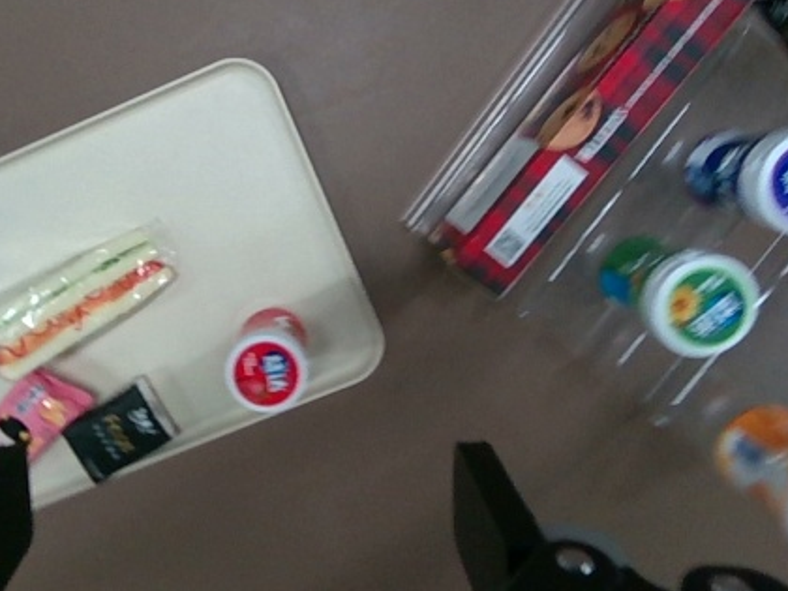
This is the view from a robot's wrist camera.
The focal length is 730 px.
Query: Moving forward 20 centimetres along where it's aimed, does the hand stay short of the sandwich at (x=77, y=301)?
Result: yep
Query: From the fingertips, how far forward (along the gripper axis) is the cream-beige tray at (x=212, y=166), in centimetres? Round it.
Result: 41
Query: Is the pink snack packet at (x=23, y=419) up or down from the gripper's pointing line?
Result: down
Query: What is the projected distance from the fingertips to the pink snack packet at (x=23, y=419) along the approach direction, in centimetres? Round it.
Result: 37
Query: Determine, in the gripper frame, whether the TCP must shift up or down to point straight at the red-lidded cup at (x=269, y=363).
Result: down
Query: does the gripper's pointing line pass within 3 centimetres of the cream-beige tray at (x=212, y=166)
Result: nope
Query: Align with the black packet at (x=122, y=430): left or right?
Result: left
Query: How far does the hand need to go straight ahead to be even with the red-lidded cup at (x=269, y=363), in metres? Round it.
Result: 0.32
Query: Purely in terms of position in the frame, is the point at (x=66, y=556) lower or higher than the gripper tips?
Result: lower
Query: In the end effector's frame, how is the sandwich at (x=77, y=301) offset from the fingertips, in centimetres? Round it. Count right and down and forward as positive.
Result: (-15, 6, 35)
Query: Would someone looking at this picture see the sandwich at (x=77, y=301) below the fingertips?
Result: nope
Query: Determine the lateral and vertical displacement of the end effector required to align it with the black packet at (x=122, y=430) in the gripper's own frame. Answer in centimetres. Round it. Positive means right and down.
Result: (-12, 17)
